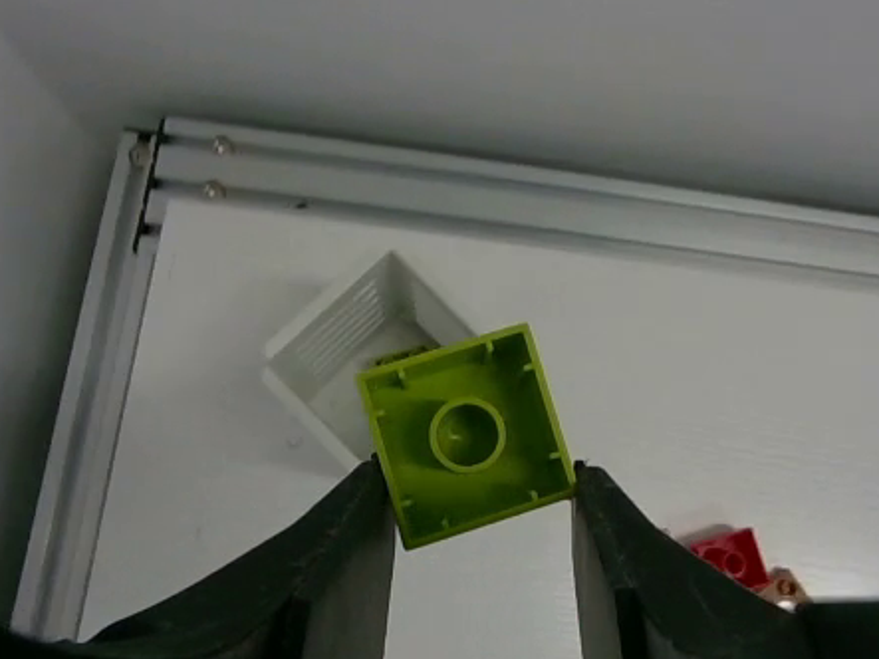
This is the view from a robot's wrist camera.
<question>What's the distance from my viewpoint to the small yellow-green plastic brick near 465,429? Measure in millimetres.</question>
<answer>146 millimetres</answer>
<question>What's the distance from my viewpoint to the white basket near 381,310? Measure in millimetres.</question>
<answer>413 millimetres</answer>
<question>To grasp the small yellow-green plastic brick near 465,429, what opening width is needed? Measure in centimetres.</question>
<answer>3.3 centimetres</answer>
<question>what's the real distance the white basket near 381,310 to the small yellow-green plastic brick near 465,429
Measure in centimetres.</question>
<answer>27.9 centimetres</answer>
